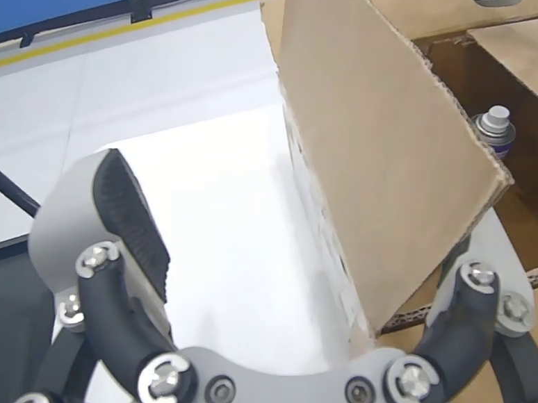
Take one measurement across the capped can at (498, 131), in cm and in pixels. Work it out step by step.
Actual size ≈ 4.1 cm
Endpoints: (487, 111), (509, 149)
Size in pixels = √((509 - 487)² + (149 - 111)²) = 44 px
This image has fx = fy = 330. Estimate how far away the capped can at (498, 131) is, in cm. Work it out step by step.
Depth = focal length × actual size / size in pixels = 330 × 4.1 / 44 = 30.7 cm
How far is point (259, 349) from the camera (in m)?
0.30
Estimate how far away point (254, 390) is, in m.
0.06
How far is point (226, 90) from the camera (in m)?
1.53
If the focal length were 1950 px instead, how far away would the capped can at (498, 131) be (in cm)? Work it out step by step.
Depth = focal length × actual size / size in pixels = 1950 × 4.1 / 44 = 181.7 cm
